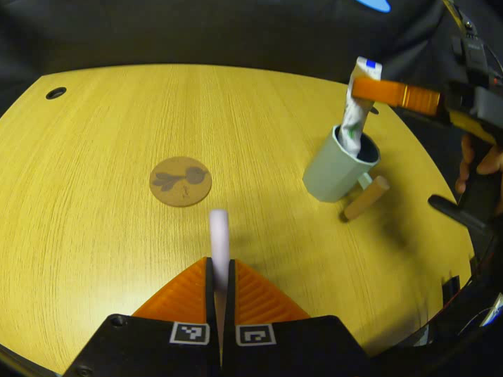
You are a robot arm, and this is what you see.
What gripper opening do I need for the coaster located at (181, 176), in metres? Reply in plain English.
Measured across, the coaster located at (181, 176) comes to 0.079 m.

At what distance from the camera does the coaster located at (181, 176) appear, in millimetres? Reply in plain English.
Relative to the camera, the coaster located at (181, 176) sits at a depth of 286 mm.

